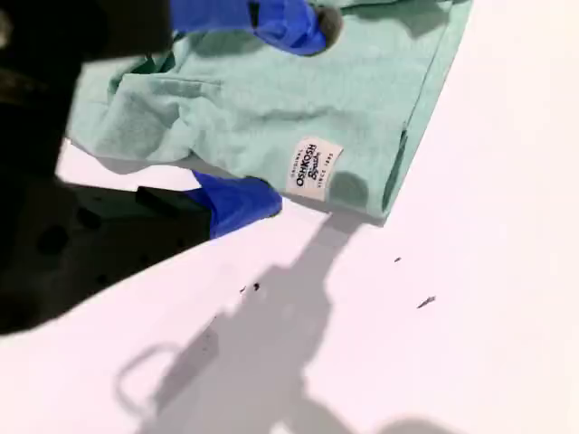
- is there a white label here
Return a boolean.
- True
